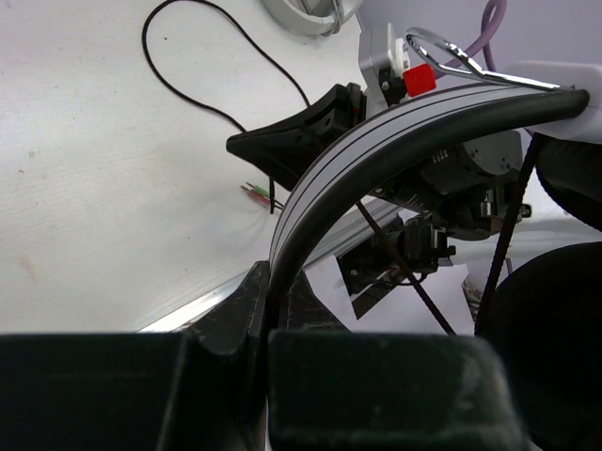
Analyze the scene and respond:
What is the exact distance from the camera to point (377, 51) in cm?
25.0

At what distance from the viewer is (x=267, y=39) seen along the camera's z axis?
0.58 m

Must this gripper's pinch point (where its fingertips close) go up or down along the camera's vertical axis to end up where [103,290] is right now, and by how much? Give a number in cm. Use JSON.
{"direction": "down", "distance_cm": 4.6}

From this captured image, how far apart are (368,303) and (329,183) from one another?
56.8cm

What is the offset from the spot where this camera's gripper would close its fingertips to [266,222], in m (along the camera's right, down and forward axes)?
(-0.033, -0.026, 0.373)

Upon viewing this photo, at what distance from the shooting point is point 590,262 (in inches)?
6.21

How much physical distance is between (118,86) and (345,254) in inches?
15.76

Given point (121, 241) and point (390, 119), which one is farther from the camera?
point (121, 241)

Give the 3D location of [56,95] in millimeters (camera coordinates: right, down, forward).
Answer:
(-243, -137, 375)

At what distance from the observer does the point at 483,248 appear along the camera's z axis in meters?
0.51

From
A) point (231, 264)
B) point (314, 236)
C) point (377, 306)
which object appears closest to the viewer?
point (314, 236)

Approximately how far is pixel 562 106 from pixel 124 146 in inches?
16.42

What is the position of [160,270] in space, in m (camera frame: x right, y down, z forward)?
(-0.151, 0.046, 0.416)

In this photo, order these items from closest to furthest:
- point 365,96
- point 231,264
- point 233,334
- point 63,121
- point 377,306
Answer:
point 233,334 → point 365,96 → point 63,121 → point 231,264 → point 377,306

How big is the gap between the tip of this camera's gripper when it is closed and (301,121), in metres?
0.20

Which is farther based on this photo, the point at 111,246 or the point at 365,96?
the point at 111,246

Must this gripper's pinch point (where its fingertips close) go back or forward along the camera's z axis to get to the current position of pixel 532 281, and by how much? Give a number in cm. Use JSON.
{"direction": "forward", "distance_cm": 2.0}

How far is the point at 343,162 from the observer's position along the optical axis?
0.11 m

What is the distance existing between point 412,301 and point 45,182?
2.056 ft

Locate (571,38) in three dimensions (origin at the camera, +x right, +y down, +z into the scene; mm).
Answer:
(457, -315, 602)

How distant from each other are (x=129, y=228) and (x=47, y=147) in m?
0.11

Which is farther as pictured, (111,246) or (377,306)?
(377,306)

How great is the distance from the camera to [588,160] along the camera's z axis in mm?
124

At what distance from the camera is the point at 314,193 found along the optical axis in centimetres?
10.8

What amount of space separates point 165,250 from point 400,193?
26.5 centimetres

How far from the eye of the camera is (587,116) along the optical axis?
86 millimetres

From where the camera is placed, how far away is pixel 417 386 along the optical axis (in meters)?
0.03
